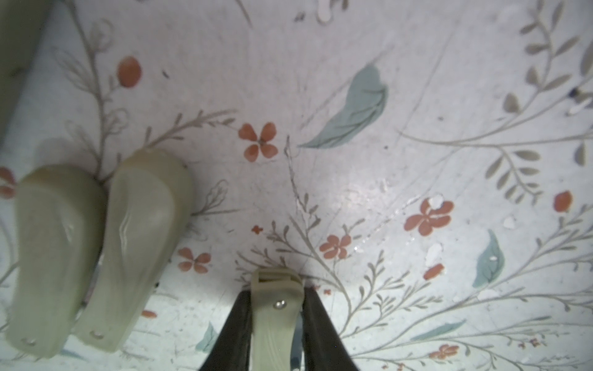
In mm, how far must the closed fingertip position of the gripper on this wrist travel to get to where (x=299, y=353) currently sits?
33

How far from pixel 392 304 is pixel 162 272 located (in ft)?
0.34

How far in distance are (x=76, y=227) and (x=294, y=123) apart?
82mm

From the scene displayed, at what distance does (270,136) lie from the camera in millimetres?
63

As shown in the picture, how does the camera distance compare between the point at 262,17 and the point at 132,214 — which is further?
the point at 132,214

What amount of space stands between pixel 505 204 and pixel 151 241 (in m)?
0.13

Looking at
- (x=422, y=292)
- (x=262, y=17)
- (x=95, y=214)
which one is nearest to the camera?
(x=262, y=17)

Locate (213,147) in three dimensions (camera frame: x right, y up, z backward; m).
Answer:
(-0.021, 0.011, -0.064)

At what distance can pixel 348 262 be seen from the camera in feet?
0.28

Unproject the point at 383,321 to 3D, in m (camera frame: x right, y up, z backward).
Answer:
(0.050, -0.063, -0.102)

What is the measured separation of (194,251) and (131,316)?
0.169 ft

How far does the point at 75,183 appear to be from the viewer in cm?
6.7

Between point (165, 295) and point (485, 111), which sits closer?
point (485, 111)

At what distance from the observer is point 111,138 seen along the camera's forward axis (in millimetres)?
62

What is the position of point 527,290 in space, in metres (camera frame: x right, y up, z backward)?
(0.109, -0.044, -0.092)

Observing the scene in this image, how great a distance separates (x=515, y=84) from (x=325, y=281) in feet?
0.28

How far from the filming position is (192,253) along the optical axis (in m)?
0.08

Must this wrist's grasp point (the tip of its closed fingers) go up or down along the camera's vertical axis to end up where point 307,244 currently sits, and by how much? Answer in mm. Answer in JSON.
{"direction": "up", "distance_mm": 29}

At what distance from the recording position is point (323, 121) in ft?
0.20

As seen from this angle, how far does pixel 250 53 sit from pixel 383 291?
100 mm

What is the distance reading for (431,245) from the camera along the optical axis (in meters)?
0.08

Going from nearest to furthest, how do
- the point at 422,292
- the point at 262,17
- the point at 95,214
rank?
the point at 262,17, the point at 95,214, the point at 422,292

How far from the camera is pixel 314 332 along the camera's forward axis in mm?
75

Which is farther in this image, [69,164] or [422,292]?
[422,292]

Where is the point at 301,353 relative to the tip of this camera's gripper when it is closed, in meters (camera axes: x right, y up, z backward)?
(0.010, -0.030, -0.010)

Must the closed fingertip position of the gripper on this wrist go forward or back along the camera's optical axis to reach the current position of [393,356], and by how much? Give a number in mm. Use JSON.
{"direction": "forward", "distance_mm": 21}

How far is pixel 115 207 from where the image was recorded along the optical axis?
70 mm
